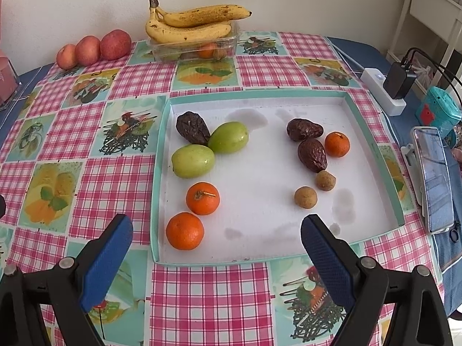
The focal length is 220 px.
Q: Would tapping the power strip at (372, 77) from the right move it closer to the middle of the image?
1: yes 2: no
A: 1: yes
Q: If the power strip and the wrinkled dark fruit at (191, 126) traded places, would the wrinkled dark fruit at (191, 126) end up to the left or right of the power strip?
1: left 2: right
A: 2: right
